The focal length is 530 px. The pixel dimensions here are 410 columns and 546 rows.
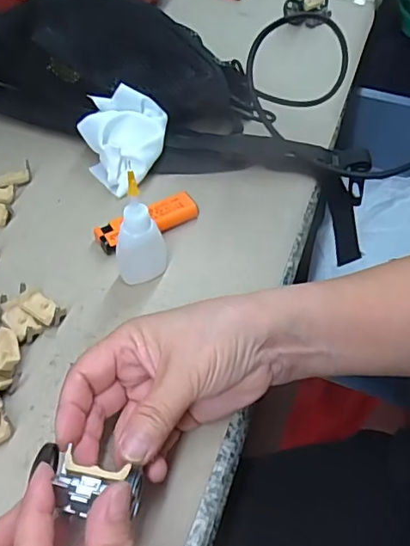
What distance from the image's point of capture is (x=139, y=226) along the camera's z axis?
339mm

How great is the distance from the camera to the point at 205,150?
0.444 m

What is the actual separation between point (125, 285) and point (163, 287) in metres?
0.028

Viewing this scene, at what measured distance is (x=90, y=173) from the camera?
45.3 centimetres

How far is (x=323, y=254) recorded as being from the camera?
2.486 feet

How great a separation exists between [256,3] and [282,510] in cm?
55.2

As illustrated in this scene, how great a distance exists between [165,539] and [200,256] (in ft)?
0.635

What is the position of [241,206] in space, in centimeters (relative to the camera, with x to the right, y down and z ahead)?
(3.0, -5.4, 43.5)

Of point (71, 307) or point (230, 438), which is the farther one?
point (71, 307)

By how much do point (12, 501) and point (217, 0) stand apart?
2.014 feet

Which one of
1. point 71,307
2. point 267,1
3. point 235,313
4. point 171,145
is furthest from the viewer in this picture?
point 267,1

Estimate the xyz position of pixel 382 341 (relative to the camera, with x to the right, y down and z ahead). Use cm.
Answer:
(10.5, 4.1, 32.0)

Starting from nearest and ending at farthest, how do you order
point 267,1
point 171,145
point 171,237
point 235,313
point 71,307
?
point 235,313 → point 71,307 → point 171,237 → point 171,145 → point 267,1

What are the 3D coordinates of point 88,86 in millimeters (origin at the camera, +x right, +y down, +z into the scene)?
(-99, -159, 442)

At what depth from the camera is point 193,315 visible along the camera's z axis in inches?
11.25

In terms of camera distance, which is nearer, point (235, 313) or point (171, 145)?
point (235, 313)

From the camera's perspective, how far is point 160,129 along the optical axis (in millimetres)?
431

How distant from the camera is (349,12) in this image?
638mm

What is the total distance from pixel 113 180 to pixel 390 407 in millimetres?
303

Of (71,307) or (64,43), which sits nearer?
(71,307)

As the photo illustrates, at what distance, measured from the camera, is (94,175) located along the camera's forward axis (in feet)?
1.477

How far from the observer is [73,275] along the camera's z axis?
0.381m

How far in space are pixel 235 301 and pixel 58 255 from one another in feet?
0.534
